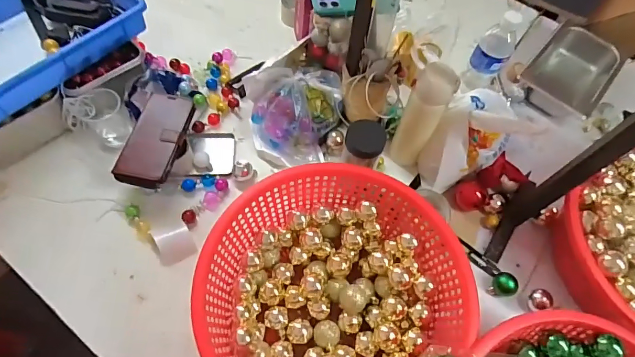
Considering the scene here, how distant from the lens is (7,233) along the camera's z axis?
671 millimetres

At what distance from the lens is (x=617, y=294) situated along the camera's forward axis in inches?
21.72

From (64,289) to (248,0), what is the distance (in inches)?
30.29

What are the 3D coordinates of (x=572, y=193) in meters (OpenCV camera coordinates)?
(0.391, 0.024, 0.610)

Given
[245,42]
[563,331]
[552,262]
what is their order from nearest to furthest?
[563,331] < [552,262] < [245,42]

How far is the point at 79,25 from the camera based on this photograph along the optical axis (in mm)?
760

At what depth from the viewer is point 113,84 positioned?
74.5cm

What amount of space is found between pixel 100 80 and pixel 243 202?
394 mm

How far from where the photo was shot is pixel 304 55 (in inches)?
34.17

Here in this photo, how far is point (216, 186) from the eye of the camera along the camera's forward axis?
71.8 cm

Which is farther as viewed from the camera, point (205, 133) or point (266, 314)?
point (205, 133)

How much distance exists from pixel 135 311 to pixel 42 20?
591 millimetres

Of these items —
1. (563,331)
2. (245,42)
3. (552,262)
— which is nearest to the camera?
(563,331)

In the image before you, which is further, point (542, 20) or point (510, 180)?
point (542, 20)

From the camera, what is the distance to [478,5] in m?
1.04

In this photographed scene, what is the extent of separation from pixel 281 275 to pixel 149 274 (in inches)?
8.85

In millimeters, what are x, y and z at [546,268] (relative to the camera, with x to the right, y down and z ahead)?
(407, 160, 705)

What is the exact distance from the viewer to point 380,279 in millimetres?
616

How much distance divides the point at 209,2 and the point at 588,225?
0.96 m

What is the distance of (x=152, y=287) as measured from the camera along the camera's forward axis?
0.65 metres

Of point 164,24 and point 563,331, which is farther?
point 164,24

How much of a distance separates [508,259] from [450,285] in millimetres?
216

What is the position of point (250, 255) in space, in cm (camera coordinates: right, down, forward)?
(-10.1, 11.6, 59.8)
